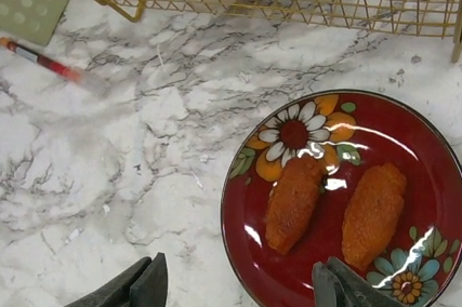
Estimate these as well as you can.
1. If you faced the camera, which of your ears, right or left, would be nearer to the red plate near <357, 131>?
left
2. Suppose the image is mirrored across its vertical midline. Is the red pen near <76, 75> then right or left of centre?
right
